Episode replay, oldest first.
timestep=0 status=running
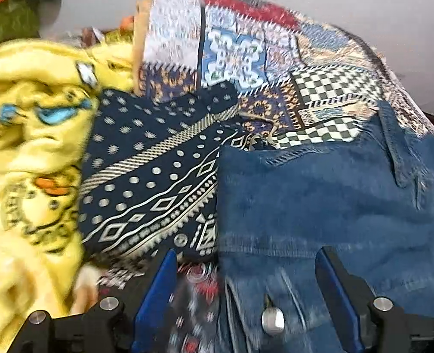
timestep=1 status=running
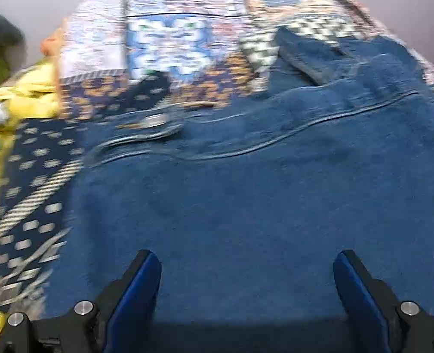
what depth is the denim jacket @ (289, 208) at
137 millimetres
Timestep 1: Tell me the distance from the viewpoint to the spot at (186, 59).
377 millimetres
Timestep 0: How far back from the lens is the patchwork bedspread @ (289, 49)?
508 millimetres
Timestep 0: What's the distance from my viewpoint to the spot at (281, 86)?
437 millimetres
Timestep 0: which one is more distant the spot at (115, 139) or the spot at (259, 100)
the spot at (259, 100)
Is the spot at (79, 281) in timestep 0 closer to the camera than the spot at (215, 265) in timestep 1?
no
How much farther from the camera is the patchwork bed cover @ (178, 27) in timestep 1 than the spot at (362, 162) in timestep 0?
98 millimetres
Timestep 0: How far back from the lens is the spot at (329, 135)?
332 millimetres
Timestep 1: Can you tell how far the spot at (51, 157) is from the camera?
223 millimetres
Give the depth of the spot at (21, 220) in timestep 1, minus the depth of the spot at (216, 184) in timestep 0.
-87 millimetres
